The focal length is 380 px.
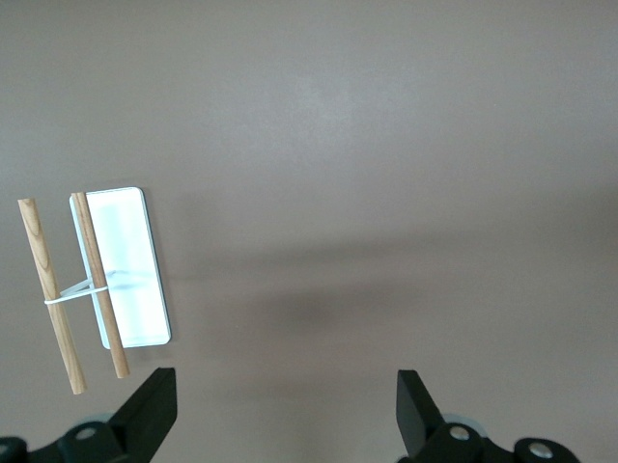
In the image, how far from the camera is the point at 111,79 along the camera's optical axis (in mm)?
511

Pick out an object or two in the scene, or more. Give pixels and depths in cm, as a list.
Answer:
- rack [101, 281]: 45.4 cm

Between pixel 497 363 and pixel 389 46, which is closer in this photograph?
pixel 389 46

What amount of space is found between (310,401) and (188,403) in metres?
0.19

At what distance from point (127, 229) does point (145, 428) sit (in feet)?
1.56

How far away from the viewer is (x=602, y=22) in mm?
475

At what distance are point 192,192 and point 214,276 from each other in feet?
0.41

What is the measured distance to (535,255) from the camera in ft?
1.74

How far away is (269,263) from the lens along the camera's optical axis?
54.6cm

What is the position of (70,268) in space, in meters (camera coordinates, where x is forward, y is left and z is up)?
(0.559, 0.364, -0.050)

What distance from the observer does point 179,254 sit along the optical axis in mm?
549

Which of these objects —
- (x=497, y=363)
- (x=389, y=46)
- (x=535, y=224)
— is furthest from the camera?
(x=497, y=363)

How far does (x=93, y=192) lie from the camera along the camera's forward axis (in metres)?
0.54

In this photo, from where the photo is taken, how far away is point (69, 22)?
19.70 inches

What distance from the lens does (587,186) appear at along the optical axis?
0.51 meters

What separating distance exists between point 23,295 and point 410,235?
0.59 meters

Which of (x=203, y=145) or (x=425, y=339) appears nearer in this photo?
(x=203, y=145)

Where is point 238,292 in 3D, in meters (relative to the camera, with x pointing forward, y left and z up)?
(0.555, 0.110, -0.085)
